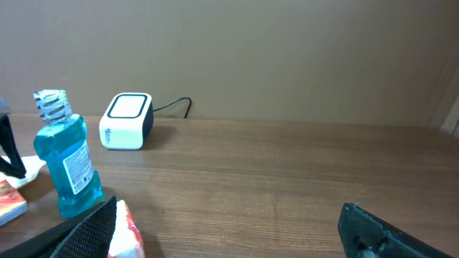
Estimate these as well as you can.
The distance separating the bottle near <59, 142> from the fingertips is 27cm.
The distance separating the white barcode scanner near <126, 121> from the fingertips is 43cm.
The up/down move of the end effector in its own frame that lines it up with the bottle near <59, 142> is 6cm down.
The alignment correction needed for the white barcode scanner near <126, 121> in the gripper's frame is 21cm to the left and 11cm down.
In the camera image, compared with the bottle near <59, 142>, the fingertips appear lower.
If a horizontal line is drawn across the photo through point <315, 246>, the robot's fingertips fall above it.
